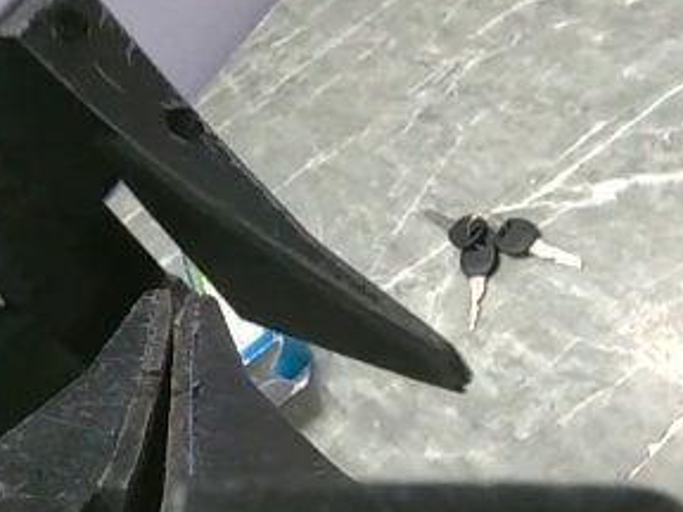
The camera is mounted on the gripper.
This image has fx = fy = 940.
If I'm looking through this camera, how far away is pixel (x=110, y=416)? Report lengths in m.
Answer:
0.091 m.
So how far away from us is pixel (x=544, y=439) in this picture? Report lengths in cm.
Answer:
47.9 cm.
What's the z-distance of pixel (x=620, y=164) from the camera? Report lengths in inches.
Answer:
20.7 in.
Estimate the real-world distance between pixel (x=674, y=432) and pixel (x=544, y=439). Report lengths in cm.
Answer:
6.1 cm.
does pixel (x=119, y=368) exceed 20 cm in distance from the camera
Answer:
No.
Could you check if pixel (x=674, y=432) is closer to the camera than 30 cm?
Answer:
No.
